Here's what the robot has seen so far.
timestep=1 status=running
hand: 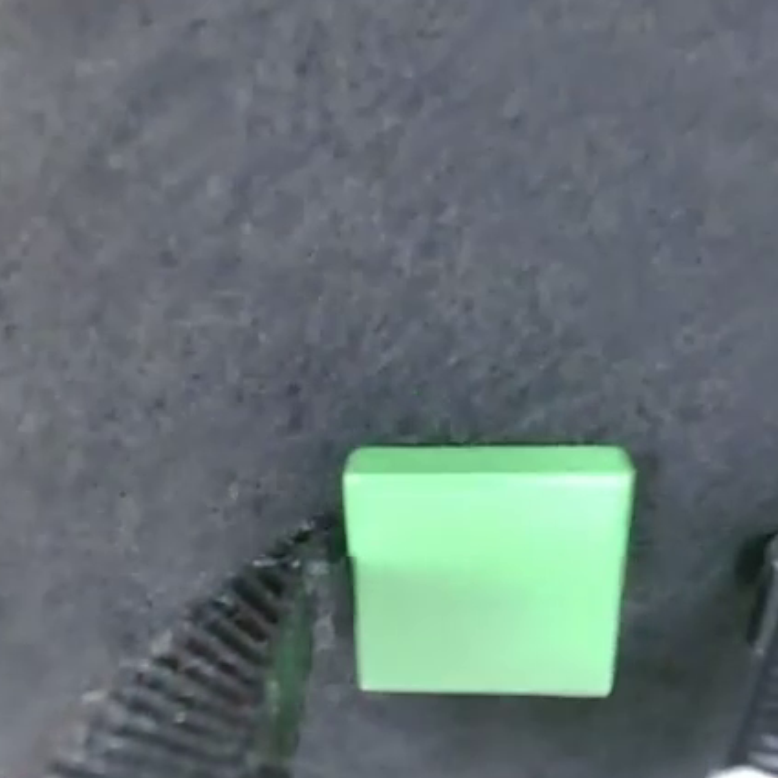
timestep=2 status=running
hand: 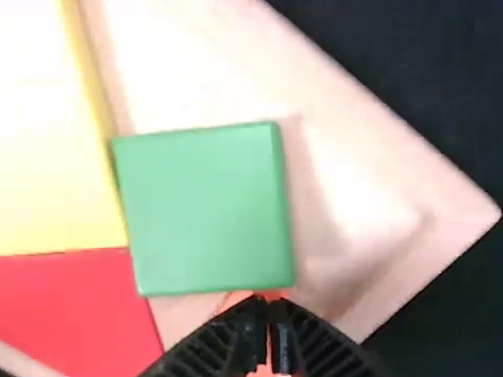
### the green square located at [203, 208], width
4.0 centimetres

